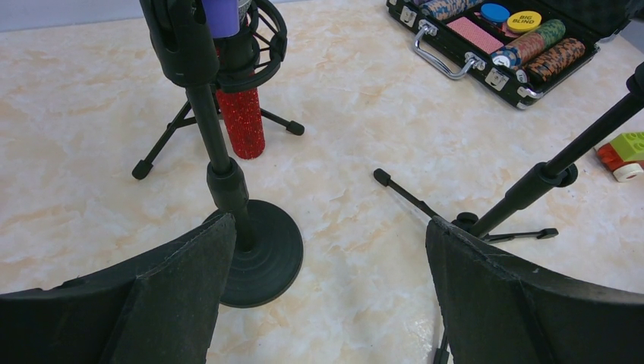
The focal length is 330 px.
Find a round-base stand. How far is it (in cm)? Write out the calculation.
Location: (264, 267)
Edge pixels: (254, 306), (282, 209)
Apparent size = sqrt((282 - 254)^2 + (306 - 209)^2) = 101 px
Actual size: about 10.0 cm
Depth = focal length * actual size / apparent size = 330 * 10.0 / 101 = 32.7 cm
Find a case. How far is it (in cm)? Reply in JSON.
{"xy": [593, 18], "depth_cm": 54.1}
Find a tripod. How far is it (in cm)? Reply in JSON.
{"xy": [553, 174], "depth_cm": 21.9}
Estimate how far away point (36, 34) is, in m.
0.476
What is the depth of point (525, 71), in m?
0.487
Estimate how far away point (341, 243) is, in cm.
34.8
